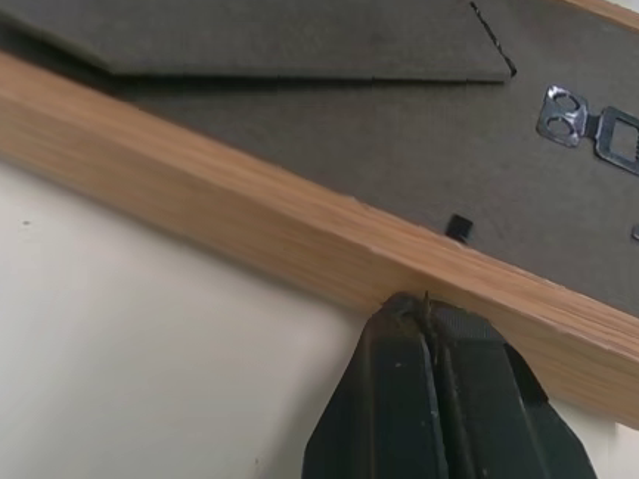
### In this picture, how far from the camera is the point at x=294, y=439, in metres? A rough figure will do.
0.10

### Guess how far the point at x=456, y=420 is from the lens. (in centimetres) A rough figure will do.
6

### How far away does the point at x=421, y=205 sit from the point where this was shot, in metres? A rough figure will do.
0.11

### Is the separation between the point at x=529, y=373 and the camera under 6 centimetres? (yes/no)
no

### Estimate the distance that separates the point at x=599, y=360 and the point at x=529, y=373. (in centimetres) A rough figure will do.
3

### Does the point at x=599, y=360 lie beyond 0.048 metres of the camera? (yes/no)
yes

